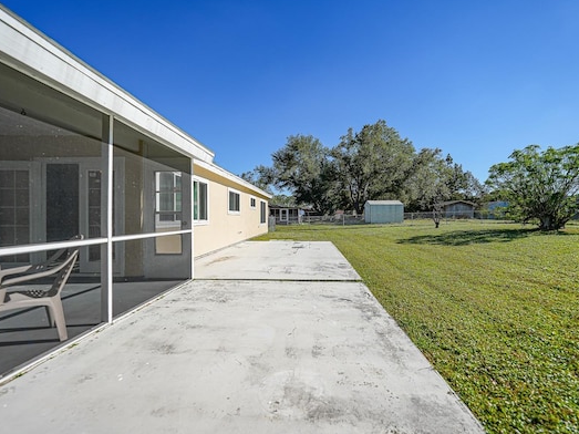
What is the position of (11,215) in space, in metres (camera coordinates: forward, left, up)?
(4.07, 3.66, 0.02)

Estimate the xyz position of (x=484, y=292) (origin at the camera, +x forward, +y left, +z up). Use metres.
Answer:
(4.38, -3.19, -1.24)

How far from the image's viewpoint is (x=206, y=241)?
8.03 metres

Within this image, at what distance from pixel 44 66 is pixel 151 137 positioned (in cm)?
185

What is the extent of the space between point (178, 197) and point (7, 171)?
8.08ft

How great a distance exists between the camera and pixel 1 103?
10.8 feet

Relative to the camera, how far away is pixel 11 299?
8.59ft

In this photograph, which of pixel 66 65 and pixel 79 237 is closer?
pixel 66 65

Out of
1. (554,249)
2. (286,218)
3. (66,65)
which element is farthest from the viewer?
(286,218)

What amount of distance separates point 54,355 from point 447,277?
5.97 m

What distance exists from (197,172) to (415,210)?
37046mm

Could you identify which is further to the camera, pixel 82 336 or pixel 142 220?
pixel 142 220

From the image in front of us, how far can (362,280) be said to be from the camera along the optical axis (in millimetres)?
5163

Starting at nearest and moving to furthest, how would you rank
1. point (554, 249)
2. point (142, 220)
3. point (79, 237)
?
point (79, 237)
point (142, 220)
point (554, 249)

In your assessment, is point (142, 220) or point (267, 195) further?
point (267, 195)

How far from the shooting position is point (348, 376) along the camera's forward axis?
2090 millimetres

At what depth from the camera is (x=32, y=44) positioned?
204 cm

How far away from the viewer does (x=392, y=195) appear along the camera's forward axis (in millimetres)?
35207

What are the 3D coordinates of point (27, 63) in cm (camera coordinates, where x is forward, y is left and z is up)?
(202, 172, 101)

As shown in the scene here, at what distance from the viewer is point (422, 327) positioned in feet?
10.0

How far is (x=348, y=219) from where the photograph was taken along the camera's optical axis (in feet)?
101

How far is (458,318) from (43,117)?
5751mm

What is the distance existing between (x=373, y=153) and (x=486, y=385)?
1311 inches
